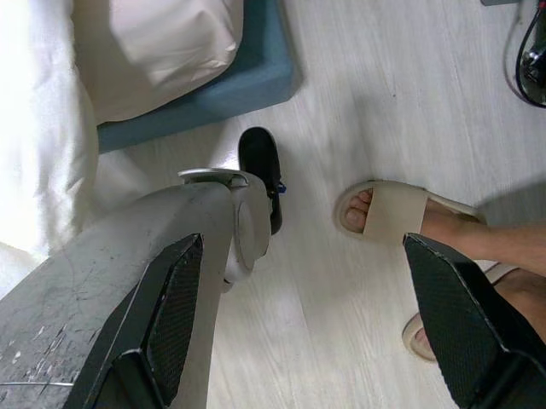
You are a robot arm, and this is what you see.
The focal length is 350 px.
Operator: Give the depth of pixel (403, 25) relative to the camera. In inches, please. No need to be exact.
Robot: 25 in
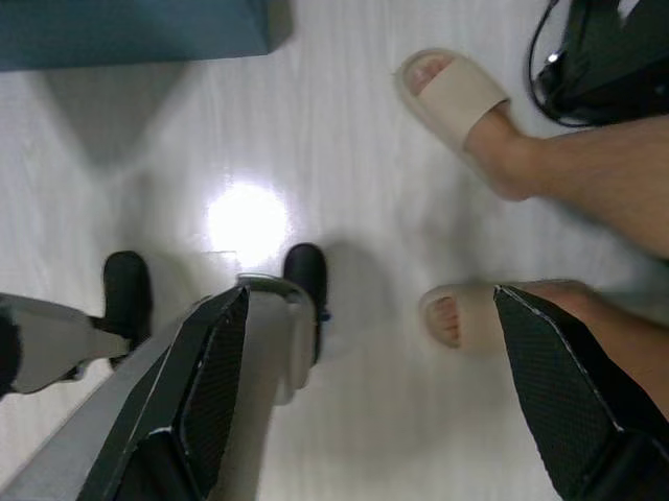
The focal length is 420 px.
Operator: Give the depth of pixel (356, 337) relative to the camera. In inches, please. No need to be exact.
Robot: 28 in
